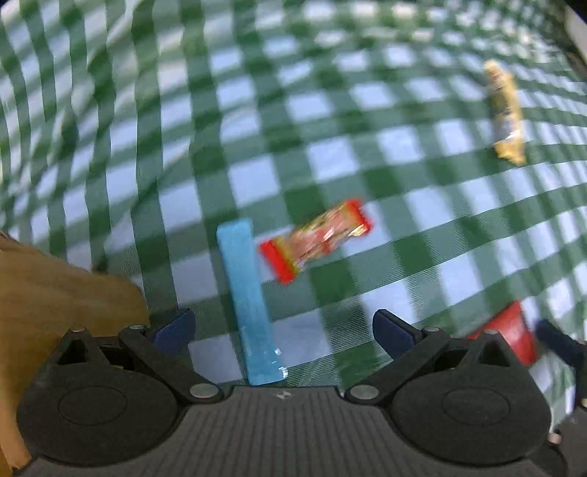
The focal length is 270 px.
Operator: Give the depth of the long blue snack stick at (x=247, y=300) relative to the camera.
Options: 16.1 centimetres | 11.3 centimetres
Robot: 16.1 centimetres
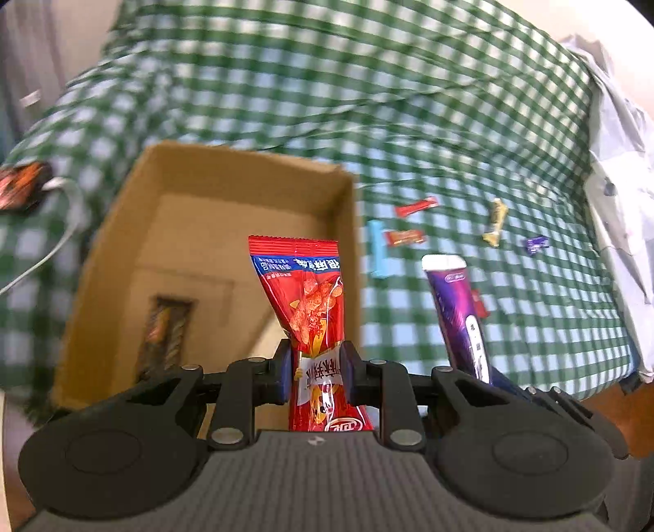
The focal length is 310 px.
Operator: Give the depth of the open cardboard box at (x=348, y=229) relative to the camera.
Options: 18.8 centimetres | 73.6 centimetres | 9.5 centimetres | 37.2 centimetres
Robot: 37.2 centimetres
